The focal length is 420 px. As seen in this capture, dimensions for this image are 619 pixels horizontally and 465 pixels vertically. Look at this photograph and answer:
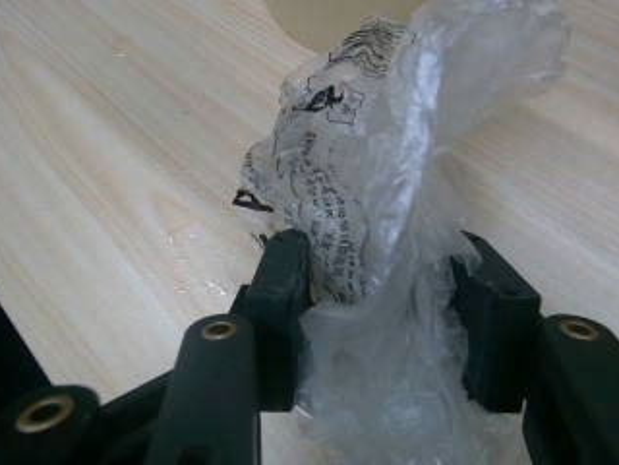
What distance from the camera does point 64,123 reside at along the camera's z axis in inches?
7.24

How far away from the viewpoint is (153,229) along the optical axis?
152 mm

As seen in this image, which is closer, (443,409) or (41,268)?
(443,409)

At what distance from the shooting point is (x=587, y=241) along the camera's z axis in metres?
0.117

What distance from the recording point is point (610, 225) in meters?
0.118

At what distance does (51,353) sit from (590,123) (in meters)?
0.192

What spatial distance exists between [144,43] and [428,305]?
0.177 meters

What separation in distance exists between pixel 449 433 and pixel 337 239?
0.147 ft

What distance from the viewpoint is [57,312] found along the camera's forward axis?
14.8 cm

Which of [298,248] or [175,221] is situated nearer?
[298,248]

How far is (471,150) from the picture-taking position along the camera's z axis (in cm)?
13.7

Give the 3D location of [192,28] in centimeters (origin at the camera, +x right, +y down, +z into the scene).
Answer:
(-5.2, -9.1, 19.0)

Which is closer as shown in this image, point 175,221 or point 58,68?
point 175,221

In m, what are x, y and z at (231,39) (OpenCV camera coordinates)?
(-0.033, -0.082, 0.182)

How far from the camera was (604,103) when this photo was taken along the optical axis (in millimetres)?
132

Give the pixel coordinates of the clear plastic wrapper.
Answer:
(382, 194)

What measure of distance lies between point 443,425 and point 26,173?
182mm

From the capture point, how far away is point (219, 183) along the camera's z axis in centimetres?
15.4
